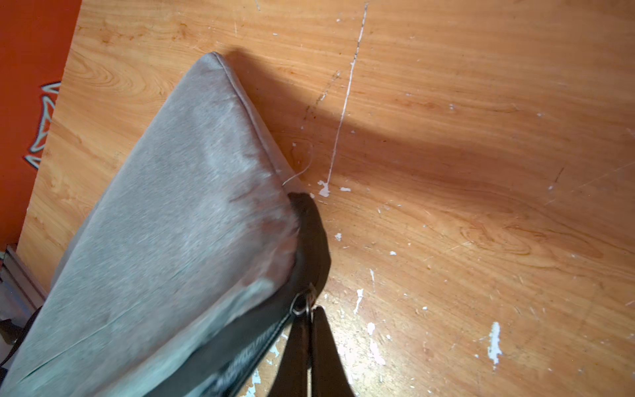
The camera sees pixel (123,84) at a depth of 36.2 centimeters.
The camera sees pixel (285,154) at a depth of 24.3 centimeters.
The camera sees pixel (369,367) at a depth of 20.1 centimeters.
